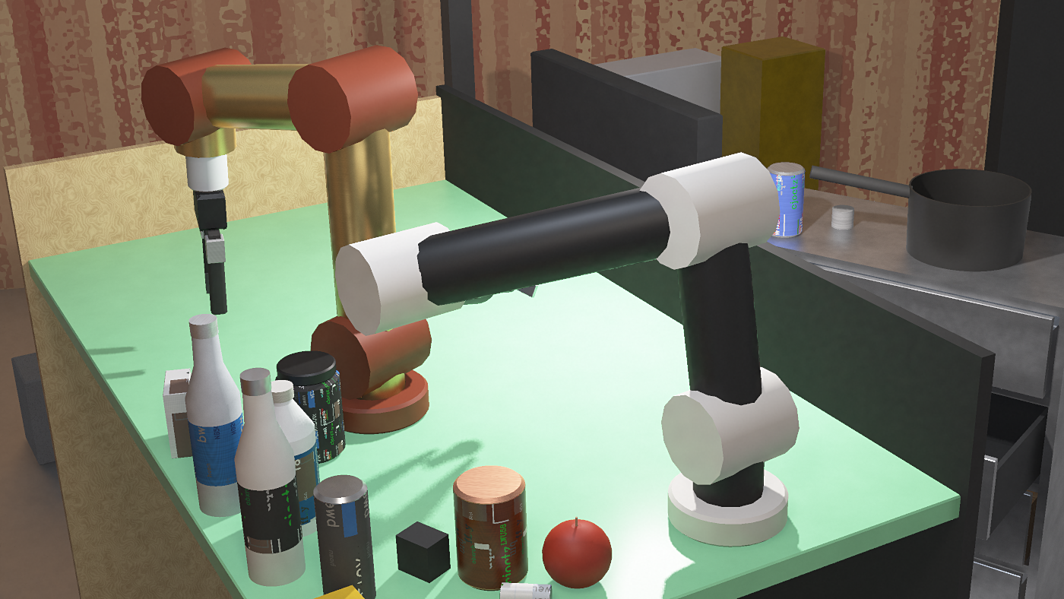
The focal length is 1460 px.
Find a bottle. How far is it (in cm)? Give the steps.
Pixel: (213, 421)
Opposite edges: (202, 314), (227, 516)
Size in the image = √((227 − 202)² + (516 − 314)²) = 204 px
Actual size ≈ 23.7 cm
Distance = focal length × actual size / size in the image = 1460 × 23.7 / 204 = 169.6 cm
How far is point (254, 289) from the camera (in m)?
2.266
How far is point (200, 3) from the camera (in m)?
4.374
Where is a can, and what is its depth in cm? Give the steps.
Pixel: (490, 527)
Opposite edges: (455, 529), (526, 526)
Size in the image = √((526 − 455)² + (529 − 526)²) = 71 px
Actual size ≈ 7.2 cm
Distance = focal length × actual size / size in the image = 1460 × 7.2 / 71 = 148.1 cm
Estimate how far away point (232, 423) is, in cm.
161.1
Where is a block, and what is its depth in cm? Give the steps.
Pixel: (422, 552)
Opposite edges: (421, 523), (424, 580)
Size in the image = √((424 − 421)² + (580 − 523)²) = 57 px
Actual size ≈ 6.0 cm
Distance = focal length × actual size / size in the image = 1460 × 6.0 / 57 = 153.7 cm
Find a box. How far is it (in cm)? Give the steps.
Pixel: (177, 412)
Opposite edges: (176, 369), (177, 458)
Size in the image = √((177 − 176)² + (458 − 369)²) = 89 px
Actual size ≈ 10.7 cm
Distance = focal length × actual size / size in the image = 1460 × 10.7 / 89 = 175.5 cm
